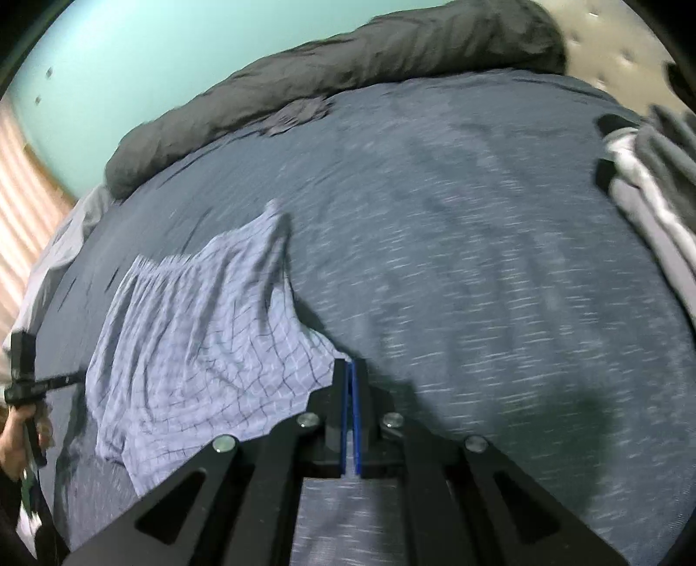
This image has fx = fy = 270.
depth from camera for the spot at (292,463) 6.1 cm.
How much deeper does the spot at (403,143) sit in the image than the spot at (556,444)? 21.7 cm.
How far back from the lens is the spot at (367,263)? 21.5 cm.
